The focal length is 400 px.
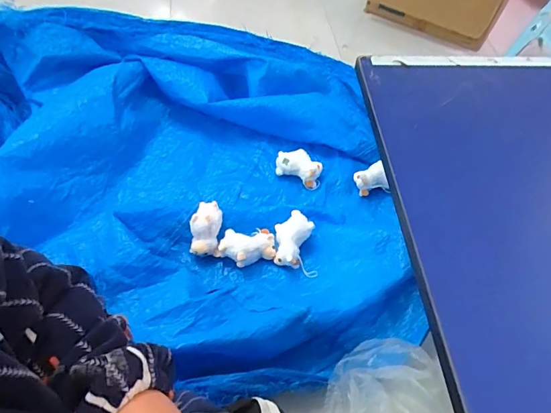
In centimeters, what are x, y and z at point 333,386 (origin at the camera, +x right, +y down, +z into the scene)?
(8.9, 27.5, 60.5)

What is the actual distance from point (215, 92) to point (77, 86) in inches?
13.26

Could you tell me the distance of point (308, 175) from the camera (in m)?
1.032

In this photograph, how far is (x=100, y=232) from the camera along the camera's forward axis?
797 millimetres

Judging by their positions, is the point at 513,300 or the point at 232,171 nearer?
the point at 513,300

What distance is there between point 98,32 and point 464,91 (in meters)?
0.971

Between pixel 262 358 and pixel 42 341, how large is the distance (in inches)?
21.73

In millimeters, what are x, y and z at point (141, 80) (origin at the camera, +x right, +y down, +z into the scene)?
(-355, -334, 1047)

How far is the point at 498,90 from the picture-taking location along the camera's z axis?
0.462m

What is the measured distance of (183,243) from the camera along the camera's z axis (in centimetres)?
90.7

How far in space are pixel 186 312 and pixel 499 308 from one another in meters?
0.512

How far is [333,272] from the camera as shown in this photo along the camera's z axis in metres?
0.871

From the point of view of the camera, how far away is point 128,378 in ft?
0.865

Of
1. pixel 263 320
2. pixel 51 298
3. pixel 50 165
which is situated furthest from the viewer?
pixel 50 165

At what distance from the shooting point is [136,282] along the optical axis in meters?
0.774

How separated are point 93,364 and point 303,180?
0.819 meters

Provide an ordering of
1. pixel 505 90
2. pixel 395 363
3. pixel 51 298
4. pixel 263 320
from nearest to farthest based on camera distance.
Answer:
pixel 51 298
pixel 505 90
pixel 395 363
pixel 263 320

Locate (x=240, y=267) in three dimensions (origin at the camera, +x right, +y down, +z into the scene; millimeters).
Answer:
(-80, 137, 895)

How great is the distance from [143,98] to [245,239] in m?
0.497

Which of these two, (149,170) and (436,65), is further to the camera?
(149,170)

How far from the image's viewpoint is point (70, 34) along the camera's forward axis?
98.5cm

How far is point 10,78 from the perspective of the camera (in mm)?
1035

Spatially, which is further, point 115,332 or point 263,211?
point 263,211
